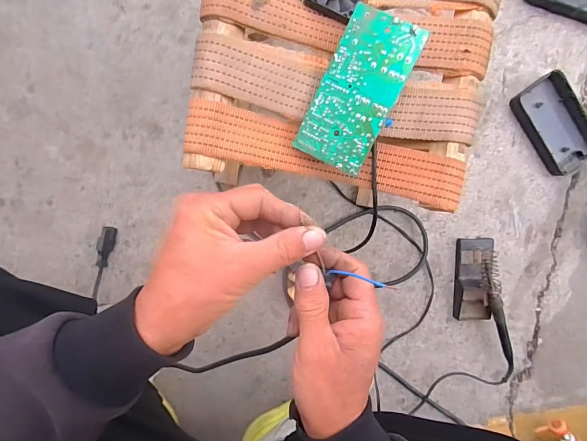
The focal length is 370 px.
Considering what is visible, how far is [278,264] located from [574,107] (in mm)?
681

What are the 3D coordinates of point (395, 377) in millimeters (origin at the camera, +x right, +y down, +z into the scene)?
(187, 287, 676)

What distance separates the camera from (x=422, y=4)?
0.370 meters

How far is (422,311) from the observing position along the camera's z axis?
0.669m

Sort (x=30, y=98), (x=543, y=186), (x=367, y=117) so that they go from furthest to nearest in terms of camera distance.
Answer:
1. (x=543, y=186)
2. (x=30, y=98)
3. (x=367, y=117)

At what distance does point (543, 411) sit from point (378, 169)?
66.6 centimetres

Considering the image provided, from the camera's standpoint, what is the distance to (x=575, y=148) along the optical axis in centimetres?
64.9

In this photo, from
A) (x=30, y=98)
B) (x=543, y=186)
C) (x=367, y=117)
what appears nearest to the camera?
(x=367, y=117)

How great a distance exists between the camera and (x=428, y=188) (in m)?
0.365

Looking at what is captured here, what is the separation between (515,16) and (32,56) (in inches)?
30.98

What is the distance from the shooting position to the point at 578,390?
27.92 inches

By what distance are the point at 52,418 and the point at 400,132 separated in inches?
13.93

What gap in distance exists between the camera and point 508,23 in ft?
2.120

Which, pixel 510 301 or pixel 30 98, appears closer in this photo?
pixel 30 98

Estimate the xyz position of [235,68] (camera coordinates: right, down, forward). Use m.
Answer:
(-0.051, -0.134, 0.336)

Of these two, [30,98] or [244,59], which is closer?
[244,59]

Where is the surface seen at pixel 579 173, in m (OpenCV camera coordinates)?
(0.516, -0.083, 0.660)

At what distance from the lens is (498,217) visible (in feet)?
2.161

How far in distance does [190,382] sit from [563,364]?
2.273 ft

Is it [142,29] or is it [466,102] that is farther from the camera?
[142,29]

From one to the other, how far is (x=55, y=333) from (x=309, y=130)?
254mm

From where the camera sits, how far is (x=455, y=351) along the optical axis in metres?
0.681

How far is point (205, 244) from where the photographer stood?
24.1cm
